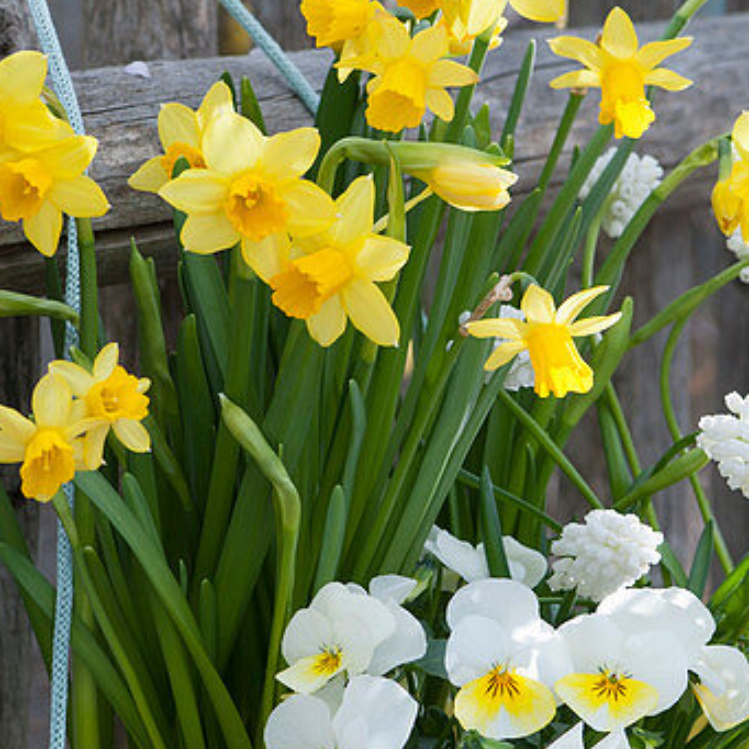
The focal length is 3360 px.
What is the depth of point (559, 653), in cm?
100.8
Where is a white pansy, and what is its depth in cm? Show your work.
Pixel: (497, 660)
Opposite edges: (486, 580), (508, 739)
Apparent span = sqrt((508 - 486)^2 + (739 - 580)^2) = 161 px
Real span: about 4.8 cm
Depth = focal length * real span / apparent span = 3360 * 4.8 / 161 = 100.2 cm
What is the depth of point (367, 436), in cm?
106.1
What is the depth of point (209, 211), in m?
0.98
